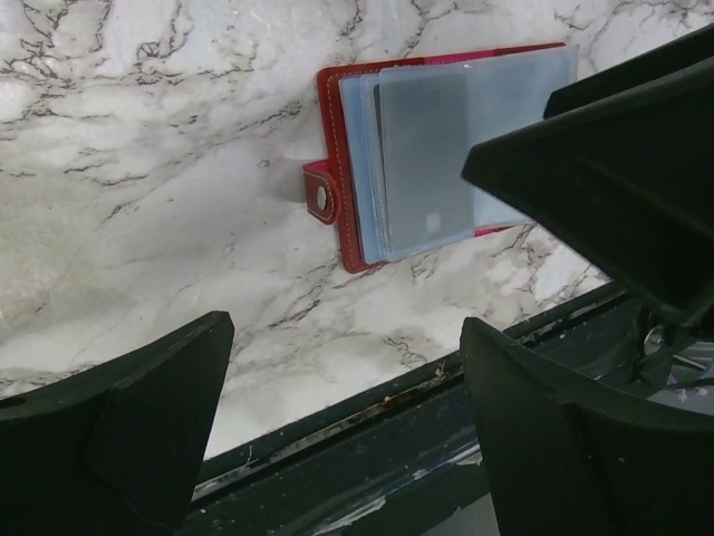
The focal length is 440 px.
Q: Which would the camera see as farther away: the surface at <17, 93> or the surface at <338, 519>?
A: The surface at <338, 519>
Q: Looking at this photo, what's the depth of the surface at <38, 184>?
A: About 17.0 cm
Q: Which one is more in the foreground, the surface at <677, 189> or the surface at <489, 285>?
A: The surface at <677, 189>
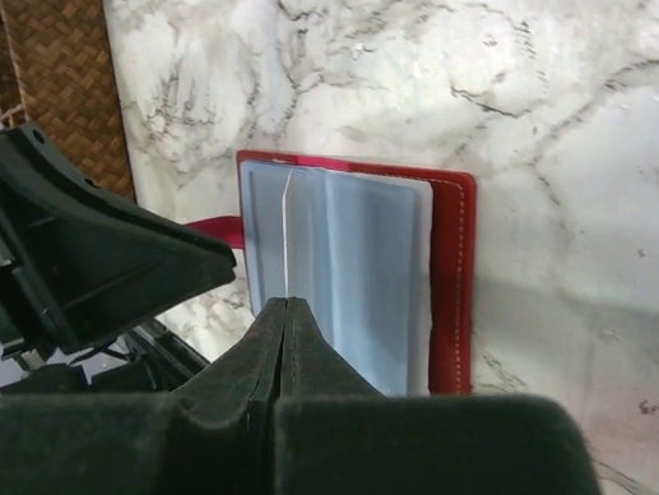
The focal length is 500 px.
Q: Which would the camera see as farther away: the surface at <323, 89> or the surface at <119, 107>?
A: The surface at <119, 107>
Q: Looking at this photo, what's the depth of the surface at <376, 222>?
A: About 19.6 cm
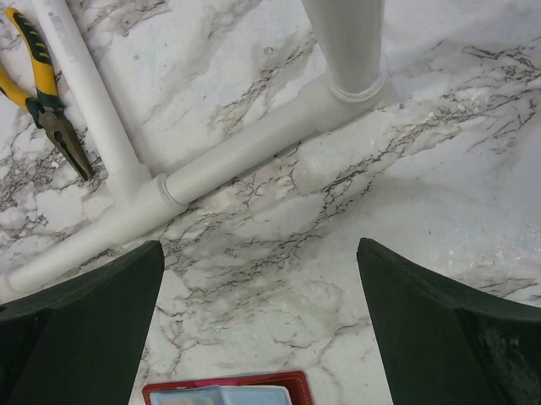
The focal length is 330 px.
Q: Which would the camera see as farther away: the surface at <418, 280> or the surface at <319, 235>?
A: The surface at <319, 235>
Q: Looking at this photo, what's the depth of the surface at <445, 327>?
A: About 7.4 cm
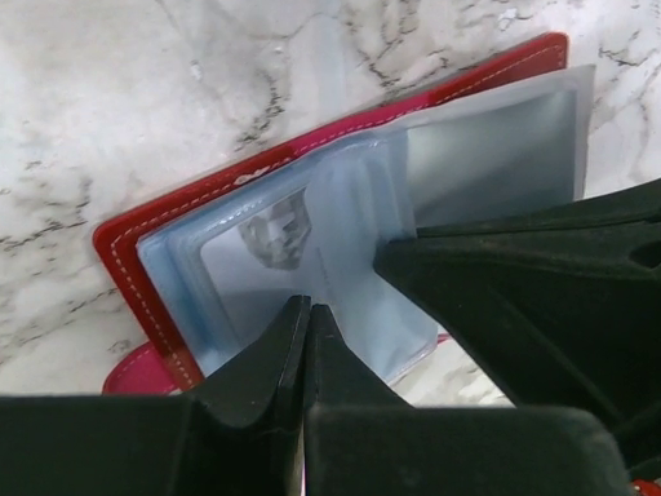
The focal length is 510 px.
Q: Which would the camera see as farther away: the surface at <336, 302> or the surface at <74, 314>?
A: The surface at <336, 302>
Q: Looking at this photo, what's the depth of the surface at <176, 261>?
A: About 13.3 cm
